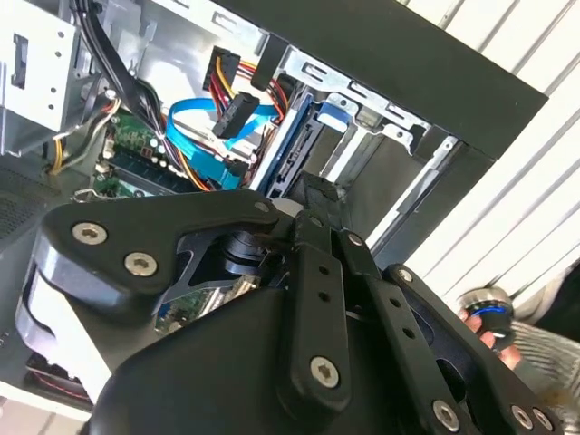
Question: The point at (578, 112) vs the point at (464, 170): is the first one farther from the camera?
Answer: yes

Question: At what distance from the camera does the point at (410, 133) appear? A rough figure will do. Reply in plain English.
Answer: Approximately 19 centimeters.

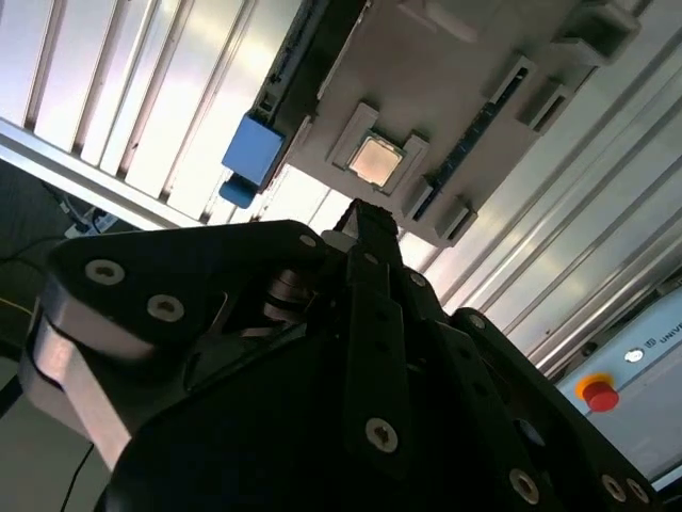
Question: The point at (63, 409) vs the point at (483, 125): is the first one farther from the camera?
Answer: no

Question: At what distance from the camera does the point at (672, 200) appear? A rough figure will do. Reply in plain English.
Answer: Approximately 37 centimeters.

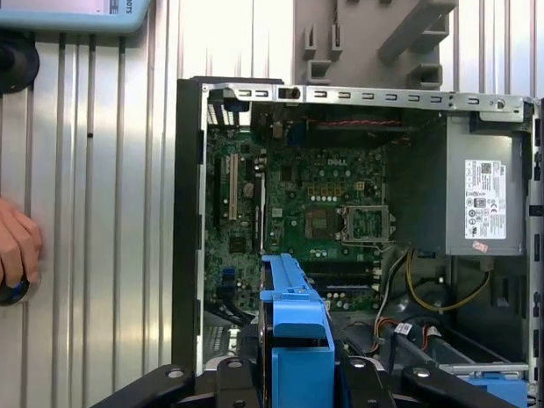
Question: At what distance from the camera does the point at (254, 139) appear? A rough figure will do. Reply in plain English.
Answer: Approximately 47 centimeters.

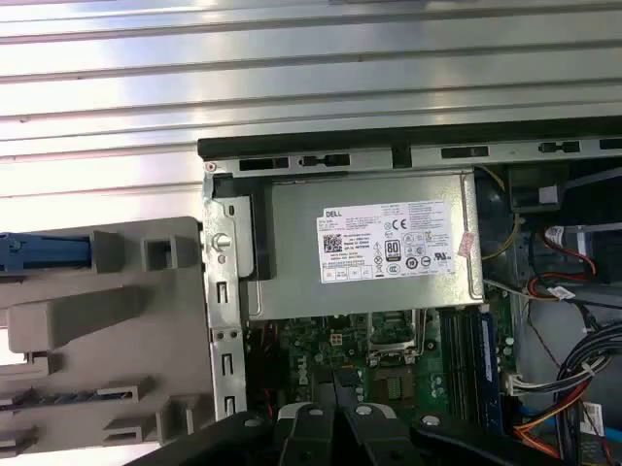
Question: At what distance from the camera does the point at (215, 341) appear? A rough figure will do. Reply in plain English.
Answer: Approximately 20 centimeters.

